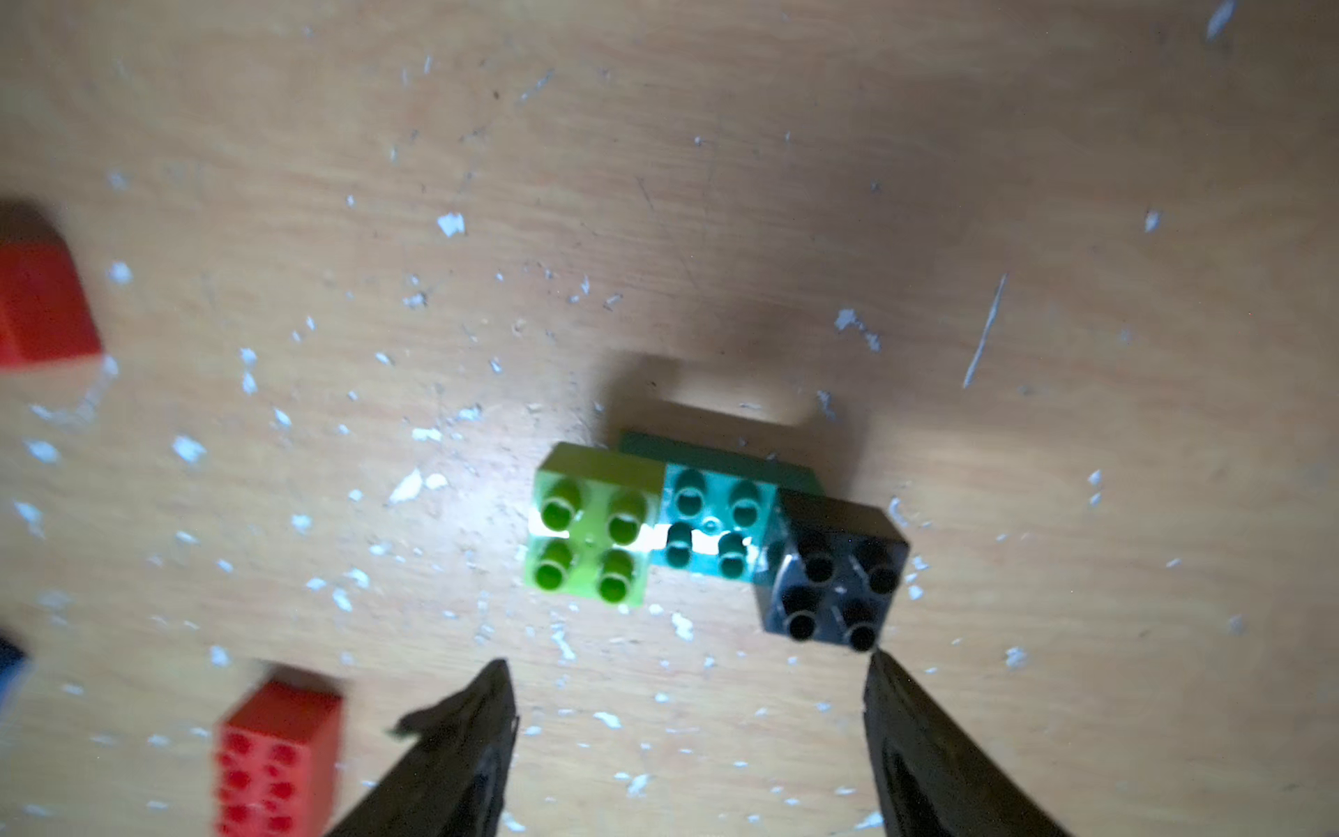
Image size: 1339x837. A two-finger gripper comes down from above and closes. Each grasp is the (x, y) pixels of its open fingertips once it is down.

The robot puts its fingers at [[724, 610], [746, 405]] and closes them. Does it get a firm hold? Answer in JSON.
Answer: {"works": true}

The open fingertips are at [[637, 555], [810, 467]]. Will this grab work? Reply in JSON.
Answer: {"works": false, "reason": "finger_hits_object"}

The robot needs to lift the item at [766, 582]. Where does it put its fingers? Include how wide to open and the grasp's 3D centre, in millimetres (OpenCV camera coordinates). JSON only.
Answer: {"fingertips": [[691, 589], [729, 422]], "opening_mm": 52, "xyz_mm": [10, 26, 141]}

